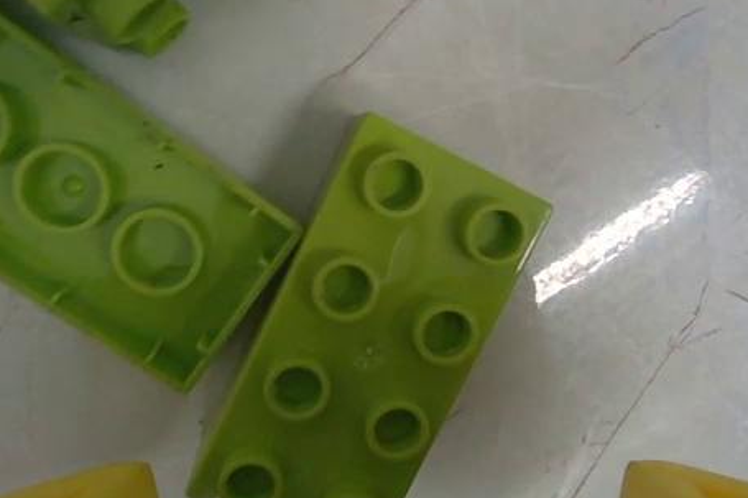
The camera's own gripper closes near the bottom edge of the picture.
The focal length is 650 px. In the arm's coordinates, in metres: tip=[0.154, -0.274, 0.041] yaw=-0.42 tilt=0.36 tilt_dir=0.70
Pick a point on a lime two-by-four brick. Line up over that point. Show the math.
Lime two-by-four brick: pixel (369, 332)
Spot straight below the gripper: (383, 480)
Gap right in the picture ≈ -0.002 m
Gap up in the picture ≈ 0.023 m
Picture right, in the arm's axes = (cos(yaw), sin(yaw)) = (cos(-0.42), sin(-0.42)) = (0.913, -0.408)
Picture up, in the arm's axes = (-sin(yaw), cos(yaw)) = (0.408, 0.913)
Move = gap right × picture right + gap up × picture up = -0.002 × (0.913, -0.408) + 0.023 × (0.408, 0.913) = (0.008, 0.022) m
Target = tip + move = (0.154, -0.274) + (0.008, 0.022) = (0.162, -0.252) m
Length of the move = √(0.008² + 0.022²) = 0.023 m
Lined up to begin with (within 0.02 m)? 0.023 ≥ 0.02, so no
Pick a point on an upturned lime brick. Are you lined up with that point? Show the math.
Upturned lime brick: pixel (64, 225)
Spot straight below the gripper: (383, 480)
Gap right in the picture ≈ -0.045 m
Gap up in the picture ≈ 0.039 m
Picture right, in the arm's axes = (cos(yaw), sin(yaw)) = (cos(-0.42), sin(-0.42)) = (0.913, -0.408)
Picture up, in the arm's axes = (-sin(yaw), cos(yaw)) = (0.408, 0.913)
Move = gap right × picture right + gap up × picture up = -0.045 × (0.913, -0.408) + 0.039 × (0.408, 0.913) = (-0.025, 0.054) m
Target = tip + move = (0.154, -0.274) + (-0.025, 0.054) = (0.129, -0.220) m
Length of the move = √((-0.025)² + 0.054²) = 0.060 m
Lined up (within 0.02 m)? 0.060 ≥ 0.02, so no
